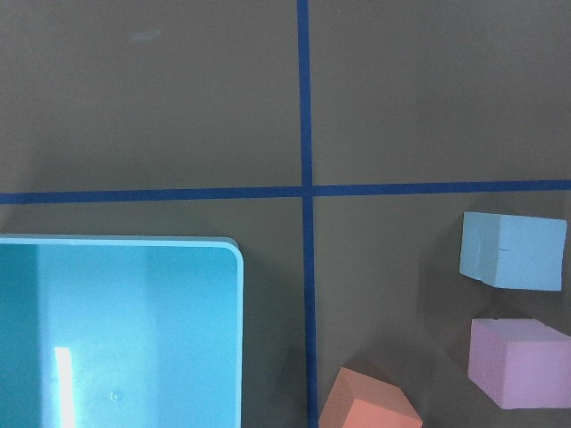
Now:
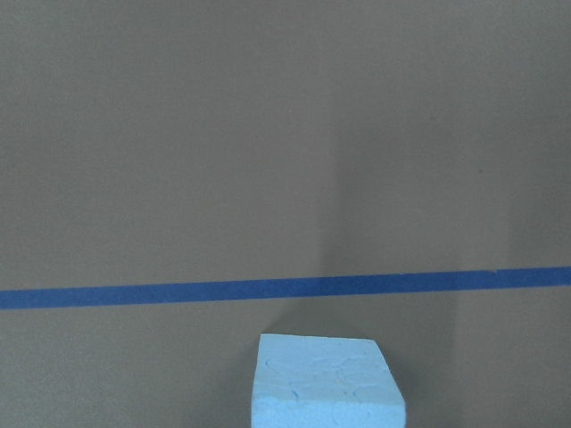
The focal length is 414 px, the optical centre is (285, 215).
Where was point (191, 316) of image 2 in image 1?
[428, 201]
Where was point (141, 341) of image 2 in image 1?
[400, 215]
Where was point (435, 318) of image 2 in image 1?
[554, 205]
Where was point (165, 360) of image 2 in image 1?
[412, 226]
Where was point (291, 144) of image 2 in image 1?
[485, 110]
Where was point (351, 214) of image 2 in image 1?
[513, 147]
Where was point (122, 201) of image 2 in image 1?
[397, 137]
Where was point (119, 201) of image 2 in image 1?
[395, 137]
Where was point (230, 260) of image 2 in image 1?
[450, 171]
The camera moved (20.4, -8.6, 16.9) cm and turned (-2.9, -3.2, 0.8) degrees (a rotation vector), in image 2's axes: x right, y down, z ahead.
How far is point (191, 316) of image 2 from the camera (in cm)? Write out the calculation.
In image 1: (428, 201)
Lens distortion: small
Without the rotation = (428, 201) rotated by (2.9, 3.2, -0.8) degrees = (455, 177)
Parallax in x = 455 - 191 = 264 px
Pixels from centre = 455 - 285 = 170 px
Depth = (focal length · move right - pixels from centre · move ahead) / parallax = (414 · 20.4 - 170 · 16.9) / 264 = (8445.6 - 2873) / 264 = 5572.6 / 264 = 21.1 cm
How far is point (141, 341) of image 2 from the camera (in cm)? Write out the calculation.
In image 1: (400, 215)
Lens distortion: small
Without the rotation = (400, 215) rotated by (2.9, 3.2, -0.8) degrees = (425, 192)
Parallax in x = 425 - 141 = 284 px
Pixels from centre = 425 - 285 = 140 px
Depth = (focal length · move right - pixels from centre · move ahead) / parallax = (414 · 20.4 - 140 · 16.9) / 284 = (8445.6 - 2366) / 284 = 6079.6 / 284 = 21.4 cm
